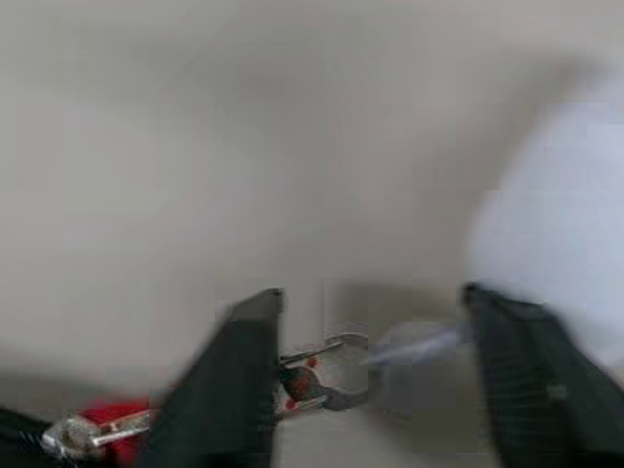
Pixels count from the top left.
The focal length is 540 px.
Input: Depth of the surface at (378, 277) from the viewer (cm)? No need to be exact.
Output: It's roughly 12 cm from the lens.
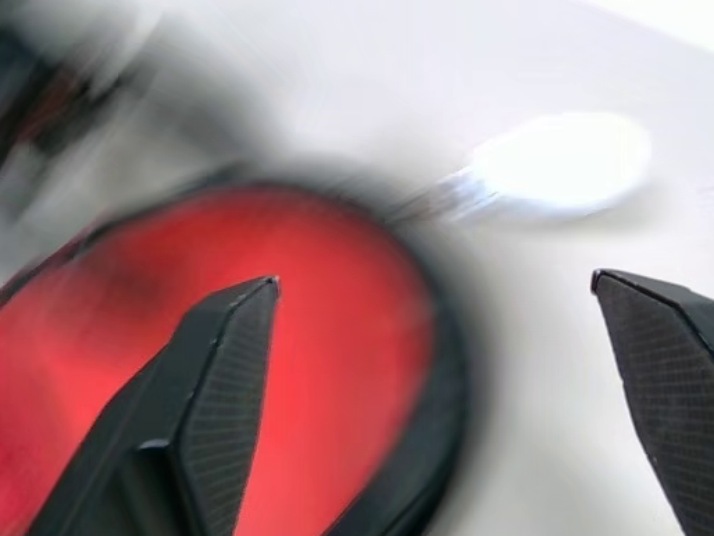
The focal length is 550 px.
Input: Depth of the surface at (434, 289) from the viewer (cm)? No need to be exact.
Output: It's roughly 23 cm from the lens.
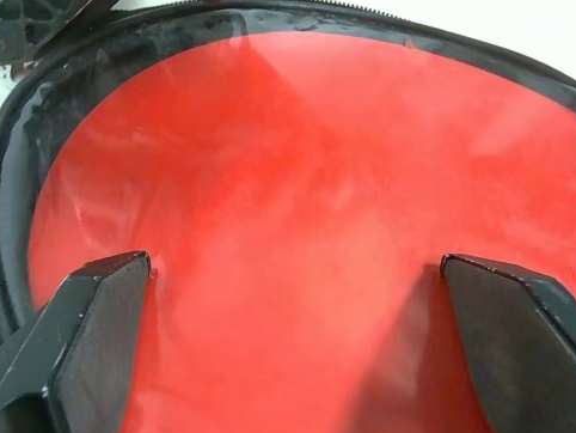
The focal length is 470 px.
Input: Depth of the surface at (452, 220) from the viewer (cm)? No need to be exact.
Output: It's roughly 12 cm from the lens.
